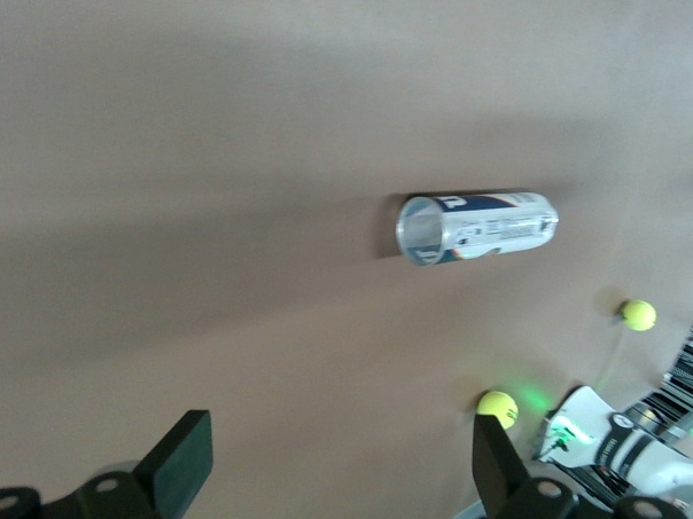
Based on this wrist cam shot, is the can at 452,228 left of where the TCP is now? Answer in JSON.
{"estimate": false}

